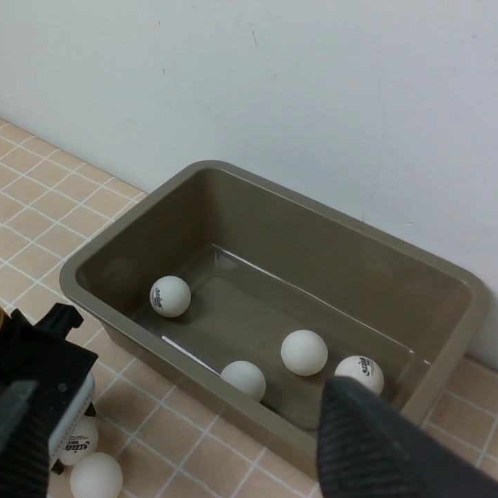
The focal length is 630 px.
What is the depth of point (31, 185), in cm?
77.0
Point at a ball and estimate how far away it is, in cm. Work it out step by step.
Location: (304, 349)
Edge pixels: (287, 336), (320, 369)
Apparent span = sqrt((320 - 287)^2 + (369 - 336)^2) = 47 px
Actual span: about 3.9 cm
Distance = focal length * actual span / apparent span = 630 * 3.9 / 47 = 52.3 cm
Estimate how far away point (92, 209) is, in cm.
73.6
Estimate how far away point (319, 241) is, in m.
0.59
